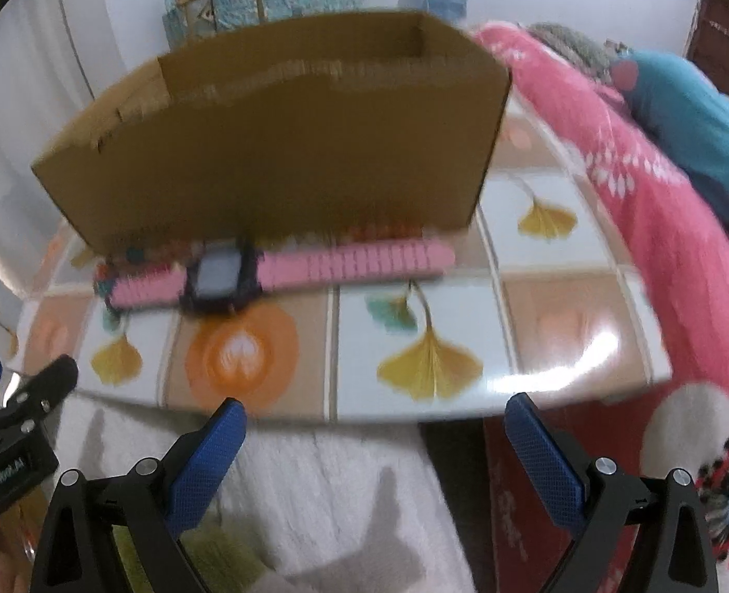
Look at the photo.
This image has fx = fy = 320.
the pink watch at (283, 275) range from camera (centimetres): 16
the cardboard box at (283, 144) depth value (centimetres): 14
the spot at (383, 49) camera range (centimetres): 28
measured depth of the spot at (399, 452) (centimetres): 15
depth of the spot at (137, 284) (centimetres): 17
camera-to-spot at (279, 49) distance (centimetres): 28
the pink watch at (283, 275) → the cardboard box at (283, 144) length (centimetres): 7
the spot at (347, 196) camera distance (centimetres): 16
